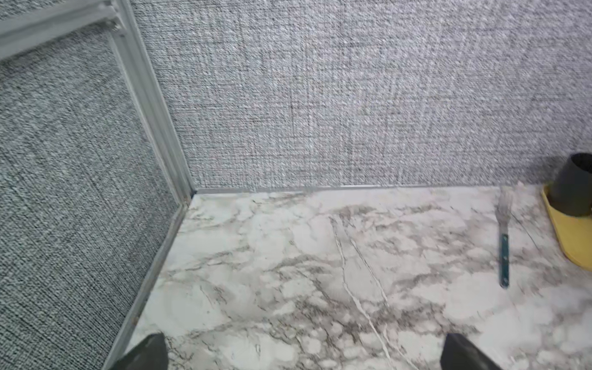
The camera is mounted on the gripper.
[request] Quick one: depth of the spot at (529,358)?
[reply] Around 383 millimeters.
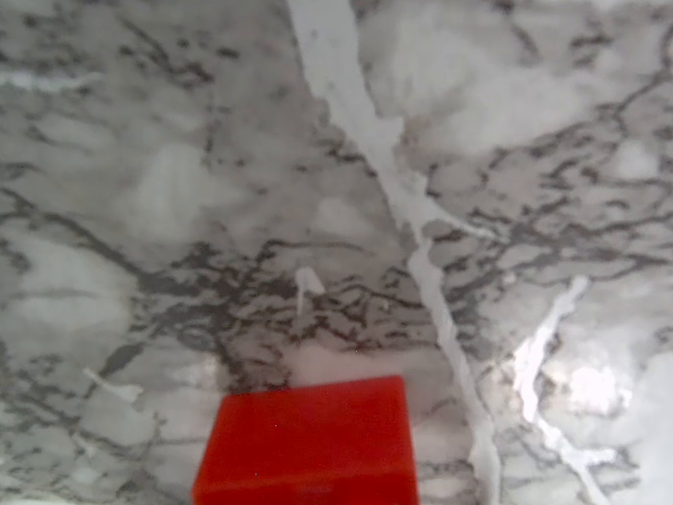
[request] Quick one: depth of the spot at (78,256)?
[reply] Around 69 millimeters.
